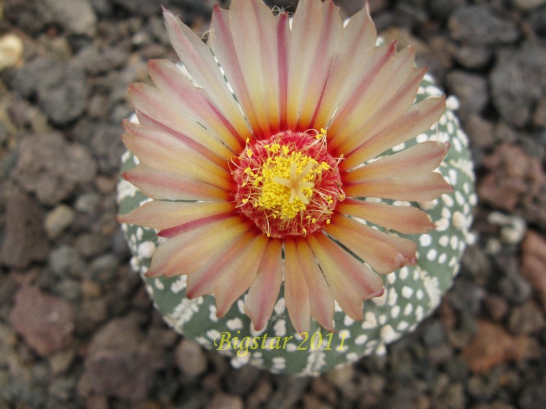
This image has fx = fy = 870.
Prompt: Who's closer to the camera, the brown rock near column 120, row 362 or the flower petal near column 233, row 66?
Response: flower petal

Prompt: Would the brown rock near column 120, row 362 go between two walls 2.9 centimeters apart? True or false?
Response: True

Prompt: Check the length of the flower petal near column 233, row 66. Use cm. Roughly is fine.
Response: 2

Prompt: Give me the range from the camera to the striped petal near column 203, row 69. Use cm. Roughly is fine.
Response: 15

